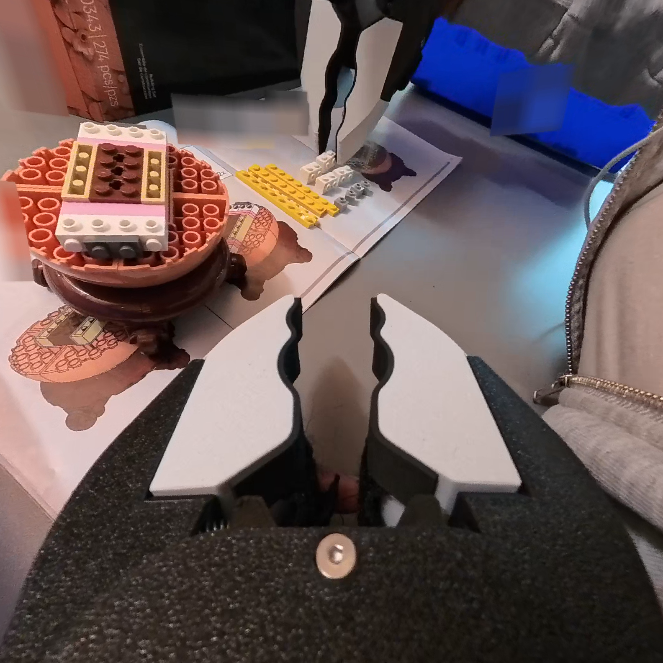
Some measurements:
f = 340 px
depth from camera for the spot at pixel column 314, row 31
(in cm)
22.1 centimeters

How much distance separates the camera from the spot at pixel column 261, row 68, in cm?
30.4 centimeters

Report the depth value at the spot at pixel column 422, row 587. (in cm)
4.7 centimeters

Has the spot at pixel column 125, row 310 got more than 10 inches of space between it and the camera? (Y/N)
N

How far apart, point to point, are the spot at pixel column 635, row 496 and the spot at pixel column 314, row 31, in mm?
303 millimeters

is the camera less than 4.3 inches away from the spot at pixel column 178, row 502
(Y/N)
Y

